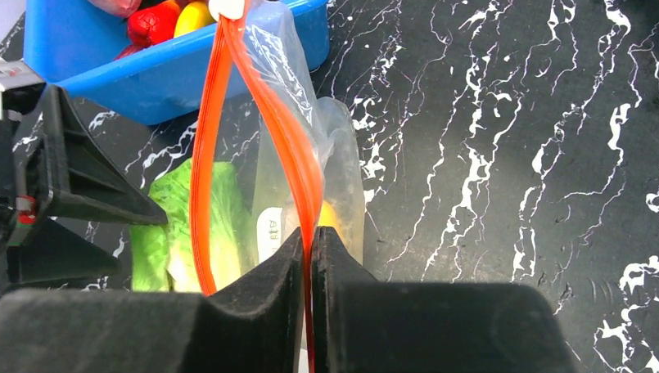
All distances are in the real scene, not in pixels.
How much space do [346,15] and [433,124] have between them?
0.603 feet

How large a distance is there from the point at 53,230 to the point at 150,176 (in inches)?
5.21

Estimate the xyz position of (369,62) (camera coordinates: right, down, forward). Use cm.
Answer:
(4.7, -14.4, 41.4)

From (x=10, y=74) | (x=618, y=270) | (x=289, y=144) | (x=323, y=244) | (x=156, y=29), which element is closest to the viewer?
(x=323, y=244)

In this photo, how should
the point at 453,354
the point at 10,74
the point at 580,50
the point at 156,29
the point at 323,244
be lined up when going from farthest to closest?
the point at 156,29 > the point at 580,50 > the point at 10,74 > the point at 323,244 > the point at 453,354

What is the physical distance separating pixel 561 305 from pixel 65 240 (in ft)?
1.20

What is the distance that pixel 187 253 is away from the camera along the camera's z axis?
0.28 metres

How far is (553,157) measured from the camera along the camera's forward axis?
343 mm

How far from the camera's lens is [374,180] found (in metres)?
0.37

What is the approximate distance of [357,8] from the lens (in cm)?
44.2

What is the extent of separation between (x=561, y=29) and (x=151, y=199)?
446 millimetres

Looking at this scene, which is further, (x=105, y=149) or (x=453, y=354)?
(x=105, y=149)

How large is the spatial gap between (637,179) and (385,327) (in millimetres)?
402

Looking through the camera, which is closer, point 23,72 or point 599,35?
point 23,72

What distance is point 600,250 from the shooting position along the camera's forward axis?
31.1 centimetres

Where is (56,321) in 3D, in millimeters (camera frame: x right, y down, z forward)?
(-25, 12, 31)

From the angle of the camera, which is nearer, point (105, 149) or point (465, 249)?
point (465, 249)

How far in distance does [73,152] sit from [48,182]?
0.05m

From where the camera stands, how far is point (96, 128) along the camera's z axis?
455 mm

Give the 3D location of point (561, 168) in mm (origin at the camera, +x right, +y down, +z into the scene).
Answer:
(223, -17, 339)

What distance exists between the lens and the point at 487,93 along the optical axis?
37.6 centimetres

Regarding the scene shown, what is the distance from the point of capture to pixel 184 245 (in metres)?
0.28

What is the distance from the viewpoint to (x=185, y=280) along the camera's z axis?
0.907ft
